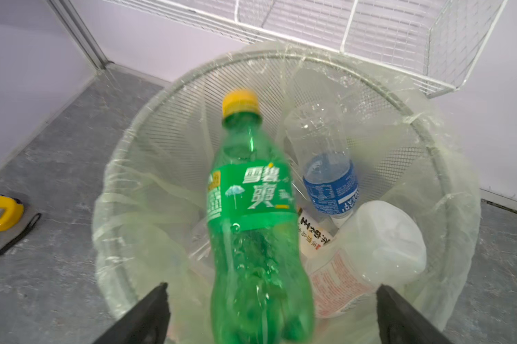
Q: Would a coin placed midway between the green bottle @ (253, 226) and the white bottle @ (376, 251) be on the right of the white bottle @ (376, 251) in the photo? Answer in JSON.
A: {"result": "no"}
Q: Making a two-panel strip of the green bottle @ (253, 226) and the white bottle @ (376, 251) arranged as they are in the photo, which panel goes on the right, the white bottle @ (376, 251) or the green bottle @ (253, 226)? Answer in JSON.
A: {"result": "the white bottle"}
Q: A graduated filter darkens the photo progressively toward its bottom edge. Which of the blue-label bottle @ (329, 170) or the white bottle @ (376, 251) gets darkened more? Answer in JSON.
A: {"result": "the white bottle"}
